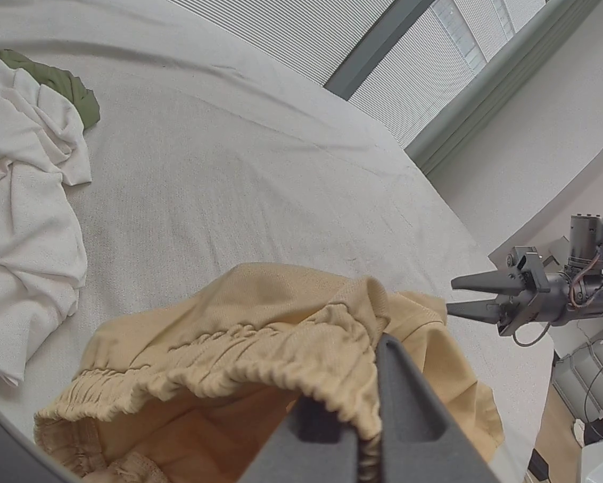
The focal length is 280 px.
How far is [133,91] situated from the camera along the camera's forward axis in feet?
1.124

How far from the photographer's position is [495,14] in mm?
1012

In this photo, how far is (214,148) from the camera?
1.267 ft

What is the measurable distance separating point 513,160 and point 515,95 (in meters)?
0.510

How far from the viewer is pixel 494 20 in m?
1.045

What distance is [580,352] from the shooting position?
1.447 m

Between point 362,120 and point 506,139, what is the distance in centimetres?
124.6

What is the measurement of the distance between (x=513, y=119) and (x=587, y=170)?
25.97 inches

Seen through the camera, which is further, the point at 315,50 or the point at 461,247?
the point at 315,50

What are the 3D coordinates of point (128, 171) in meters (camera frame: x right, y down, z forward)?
(-0.190, -0.068, 0.276)

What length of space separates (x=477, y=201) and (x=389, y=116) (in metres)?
0.903

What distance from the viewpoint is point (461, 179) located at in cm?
177.6

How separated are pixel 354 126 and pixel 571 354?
2.556 meters

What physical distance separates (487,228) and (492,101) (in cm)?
91.9

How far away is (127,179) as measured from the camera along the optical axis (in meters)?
0.271

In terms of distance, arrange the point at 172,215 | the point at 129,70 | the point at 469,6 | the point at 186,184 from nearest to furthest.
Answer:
the point at 172,215 → the point at 186,184 → the point at 129,70 → the point at 469,6

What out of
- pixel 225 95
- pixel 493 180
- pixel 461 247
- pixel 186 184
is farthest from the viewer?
pixel 493 180

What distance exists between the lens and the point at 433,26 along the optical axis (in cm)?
105.4

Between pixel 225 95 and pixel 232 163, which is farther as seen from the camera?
pixel 225 95

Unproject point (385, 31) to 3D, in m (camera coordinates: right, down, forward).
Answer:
(0.374, -1.018, 1.056)

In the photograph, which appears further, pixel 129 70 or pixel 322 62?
pixel 322 62

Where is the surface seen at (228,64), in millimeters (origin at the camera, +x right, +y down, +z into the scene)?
(-207, -439, 621)

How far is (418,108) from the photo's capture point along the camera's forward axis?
59.14 inches
